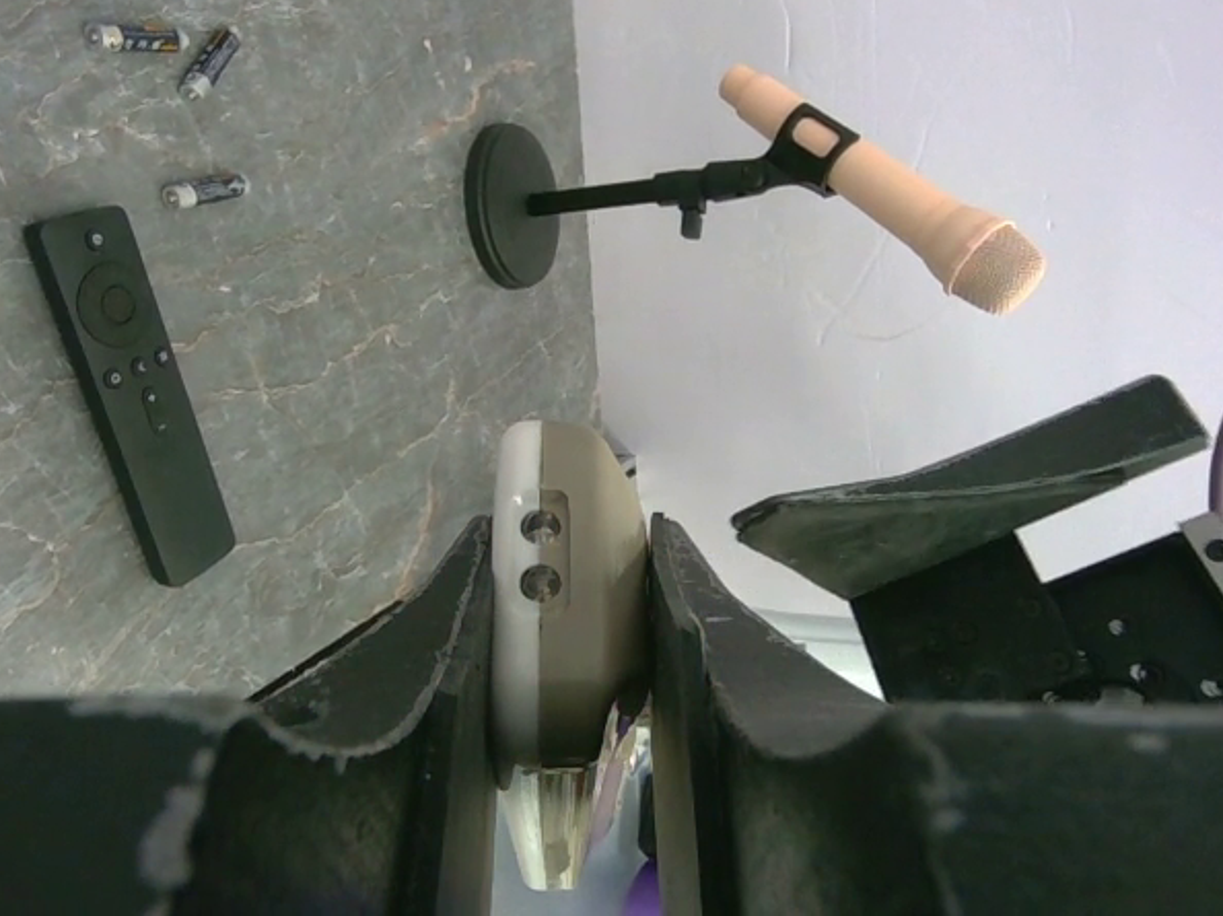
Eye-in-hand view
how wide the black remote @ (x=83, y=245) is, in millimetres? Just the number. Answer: 36
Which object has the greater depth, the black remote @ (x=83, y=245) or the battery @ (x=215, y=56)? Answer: battery
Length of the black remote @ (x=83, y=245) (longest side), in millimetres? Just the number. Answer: 150
